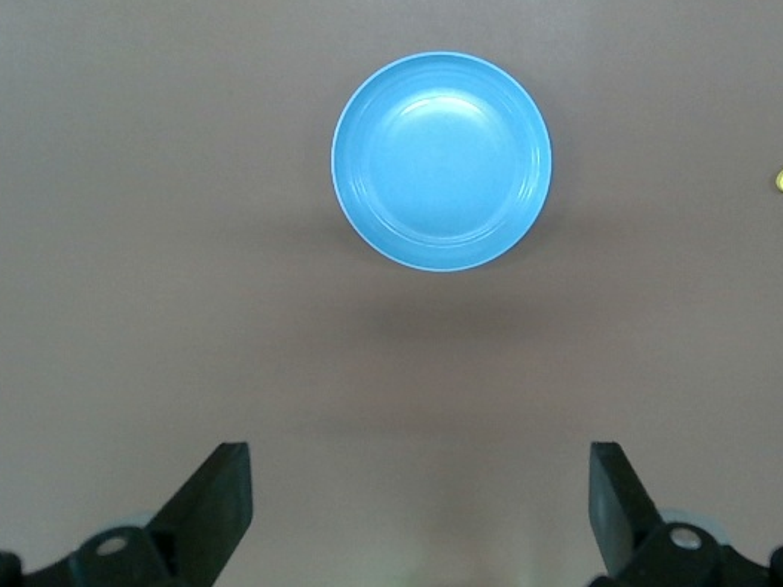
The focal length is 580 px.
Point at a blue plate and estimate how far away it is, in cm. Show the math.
Location: (442, 156)
Endpoints: (441, 52), (441, 271)
Size in pixels = 271 - 52 = 219 px
Physical size ≈ 19.6 cm
Distance = focal length · physical size / size in pixels = 580 · 19.6 / 219 = 51.9 cm
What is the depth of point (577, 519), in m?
0.63
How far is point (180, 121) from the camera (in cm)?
53.2
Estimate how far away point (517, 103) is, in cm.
51.3
